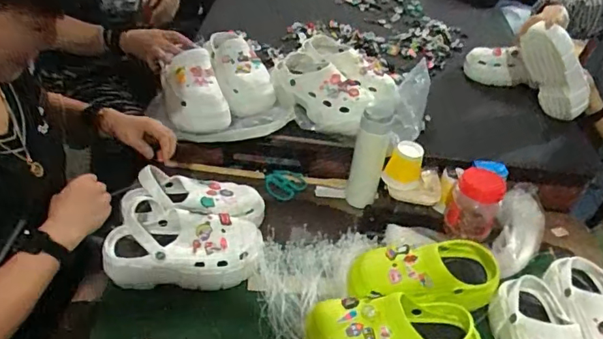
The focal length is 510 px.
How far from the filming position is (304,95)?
1076mm

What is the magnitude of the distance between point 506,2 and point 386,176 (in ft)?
3.998

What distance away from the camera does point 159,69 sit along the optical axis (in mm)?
1051

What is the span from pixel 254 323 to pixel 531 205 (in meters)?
0.596

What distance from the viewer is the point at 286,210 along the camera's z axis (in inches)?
41.48

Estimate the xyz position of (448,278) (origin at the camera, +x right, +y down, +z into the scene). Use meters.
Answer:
(0.234, 0.173, 0.809)

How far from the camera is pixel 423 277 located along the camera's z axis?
80.2 cm

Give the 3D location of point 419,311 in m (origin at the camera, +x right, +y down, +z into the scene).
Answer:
(0.176, 0.212, 0.762)

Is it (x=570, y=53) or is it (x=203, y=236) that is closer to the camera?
(x=203, y=236)

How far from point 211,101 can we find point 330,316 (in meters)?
0.455

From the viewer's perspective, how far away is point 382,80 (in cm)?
112.9

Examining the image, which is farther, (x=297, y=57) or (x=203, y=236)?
(x=297, y=57)

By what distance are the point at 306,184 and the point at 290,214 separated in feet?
0.258

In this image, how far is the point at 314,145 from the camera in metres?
1.055

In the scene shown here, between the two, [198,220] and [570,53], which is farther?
[570,53]

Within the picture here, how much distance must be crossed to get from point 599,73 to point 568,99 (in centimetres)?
27.5

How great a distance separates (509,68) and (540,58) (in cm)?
11.3

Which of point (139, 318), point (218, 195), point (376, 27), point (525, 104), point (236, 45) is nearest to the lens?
point (139, 318)

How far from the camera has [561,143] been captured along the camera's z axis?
1.106 m

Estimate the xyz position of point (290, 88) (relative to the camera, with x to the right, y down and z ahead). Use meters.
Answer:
(-0.023, -0.173, 1.085)

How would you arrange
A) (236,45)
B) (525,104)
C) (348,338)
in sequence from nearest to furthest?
(348,338), (236,45), (525,104)

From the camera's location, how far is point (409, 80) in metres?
1.143

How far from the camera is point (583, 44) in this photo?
1.358 meters
